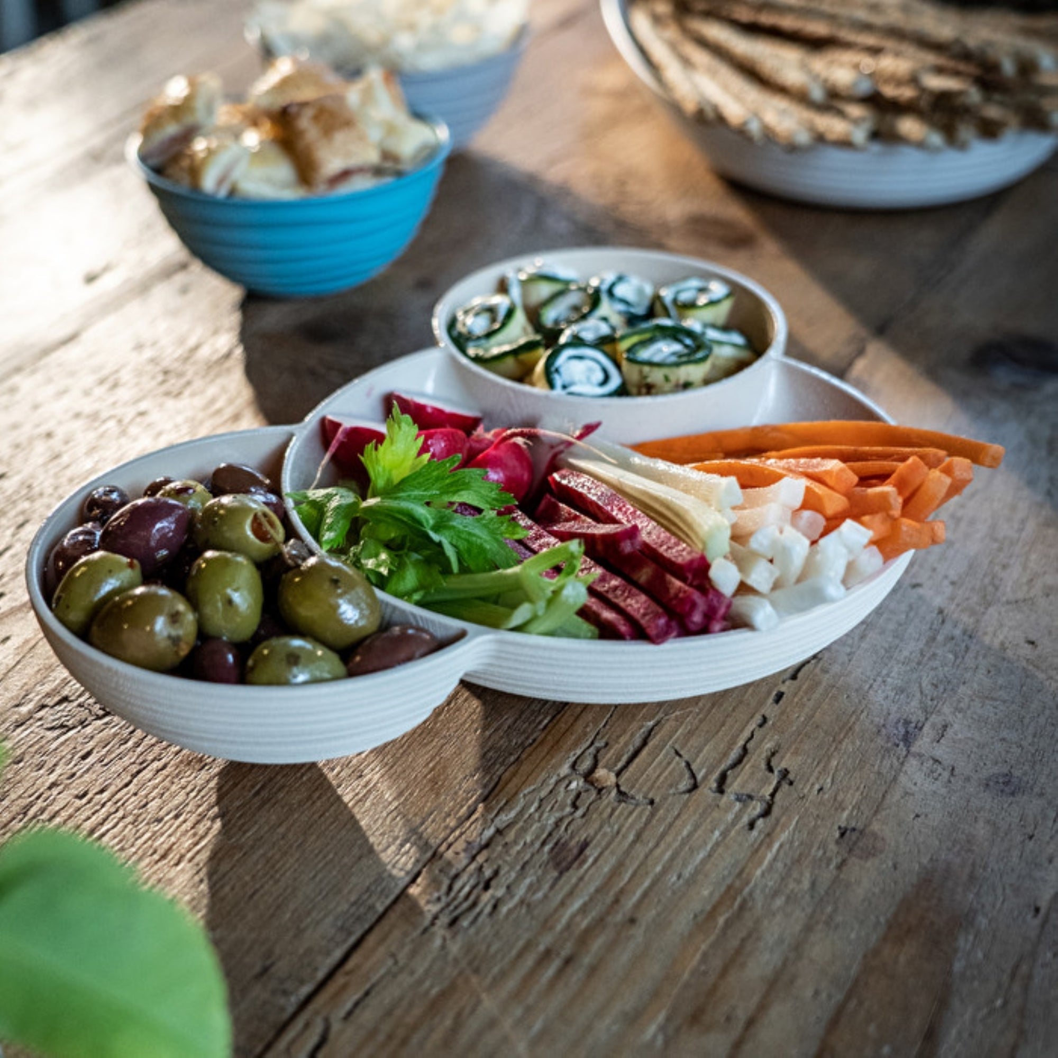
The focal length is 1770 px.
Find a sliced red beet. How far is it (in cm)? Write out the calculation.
Position in the image: (631, 514)
Edges: (555, 472), (708, 577)
Size in pixels = sqrt((708 - 555)^2 + (577 - 472)^2) = 186 px
Real size ≈ 6.1 cm
Distance from the camera = focal length * real size / size in pixels = 1770 * 6.1 / 186 = 58.0 cm
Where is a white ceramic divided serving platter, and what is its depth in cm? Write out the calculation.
Position in the image: (464, 647)
Edges: (52, 647), (909, 558)
Size in pixels = sqrt((909 - 52)^2 + (647 - 558)^2) = 862 px
Real size ≈ 26.4 cm
Distance from the camera = focal length * real size / size in pixels = 1770 * 26.4 / 862 = 54.2 cm
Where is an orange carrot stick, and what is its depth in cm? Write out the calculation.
Position in the image: (820, 435)
Edges: (636, 447), (997, 444)
Size in pixels = sqrt((997 - 636)^2 + (447 - 444)^2) = 361 px
Real size ≈ 13.2 cm
Distance from the camera = focal length * real size / size in pixels = 1770 * 13.2 / 361 = 64.7 cm
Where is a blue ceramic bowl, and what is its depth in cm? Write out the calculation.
Position in the image: (301, 229)
Edges: (178, 233), (425, 213)
Size in pixels = sqrt((425 - 178)^2 + (233 - 213)^2) = 248 px
Real size ≈ 11.1 cm
Distance from the camera = focal length * real size / size in pixels = 1770 * 11.1 / 248 = 79.2 cm
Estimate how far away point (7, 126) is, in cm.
99.8
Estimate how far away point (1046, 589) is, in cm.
64.9
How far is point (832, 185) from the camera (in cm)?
92.2
